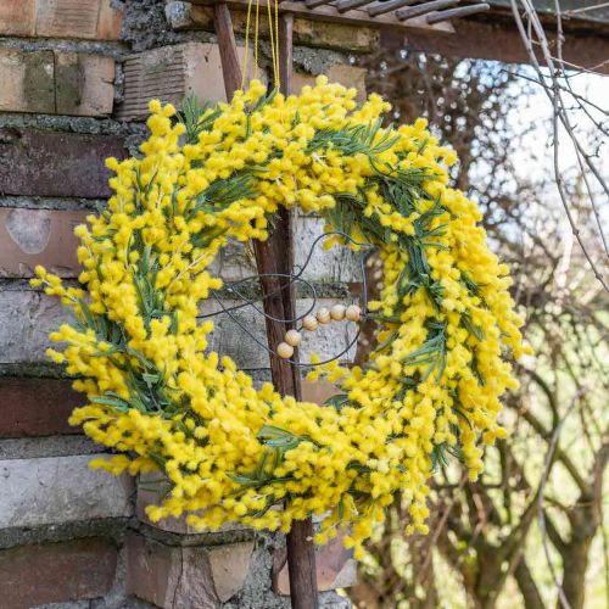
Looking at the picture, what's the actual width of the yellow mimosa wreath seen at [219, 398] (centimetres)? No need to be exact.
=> 39
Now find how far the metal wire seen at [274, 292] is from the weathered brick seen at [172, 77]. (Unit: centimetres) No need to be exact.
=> 22
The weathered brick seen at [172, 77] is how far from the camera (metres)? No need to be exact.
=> 1.40
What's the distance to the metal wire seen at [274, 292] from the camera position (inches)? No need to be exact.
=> 53
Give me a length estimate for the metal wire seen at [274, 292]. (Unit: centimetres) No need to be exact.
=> 15
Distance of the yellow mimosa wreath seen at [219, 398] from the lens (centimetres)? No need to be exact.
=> 124
